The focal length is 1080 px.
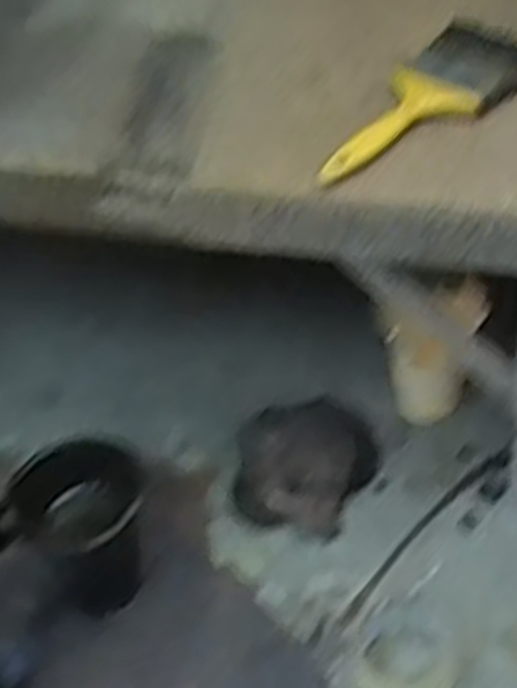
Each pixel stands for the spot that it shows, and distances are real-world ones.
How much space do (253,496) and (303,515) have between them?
0.055 m

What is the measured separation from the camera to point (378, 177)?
824 mm

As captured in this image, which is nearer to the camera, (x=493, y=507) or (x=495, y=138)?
(x=495, y=138)

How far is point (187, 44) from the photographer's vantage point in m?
1.029

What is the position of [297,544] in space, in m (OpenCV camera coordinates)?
(0.038, 0.185, 1.032)

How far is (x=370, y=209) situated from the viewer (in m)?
0.833

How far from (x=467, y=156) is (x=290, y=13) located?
0.283m

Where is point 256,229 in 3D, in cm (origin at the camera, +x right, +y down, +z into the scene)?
(-0.1, -9.3, 86.4)

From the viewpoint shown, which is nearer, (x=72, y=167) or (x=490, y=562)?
(x=72, y=167)

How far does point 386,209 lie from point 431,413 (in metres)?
0.346

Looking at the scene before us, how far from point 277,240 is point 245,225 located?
29mm

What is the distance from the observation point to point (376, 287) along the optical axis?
35.30 inches

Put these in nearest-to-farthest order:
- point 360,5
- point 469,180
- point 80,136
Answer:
point 469,180 < point 80,136 < point 360,5

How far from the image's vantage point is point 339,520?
1.053 metres

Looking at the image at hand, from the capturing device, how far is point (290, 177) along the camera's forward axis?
2.787 ft

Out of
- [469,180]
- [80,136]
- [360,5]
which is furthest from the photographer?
[360,5]

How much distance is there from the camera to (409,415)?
113.1 centimetres

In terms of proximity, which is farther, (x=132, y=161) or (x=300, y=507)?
(x=300, y=507)

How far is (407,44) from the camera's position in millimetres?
1010

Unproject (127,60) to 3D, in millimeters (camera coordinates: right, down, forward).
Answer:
(-125, -270, 1021)

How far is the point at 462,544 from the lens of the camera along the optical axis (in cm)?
101.2

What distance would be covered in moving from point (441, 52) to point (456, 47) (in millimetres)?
16

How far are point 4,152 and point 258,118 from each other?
0.211 meters
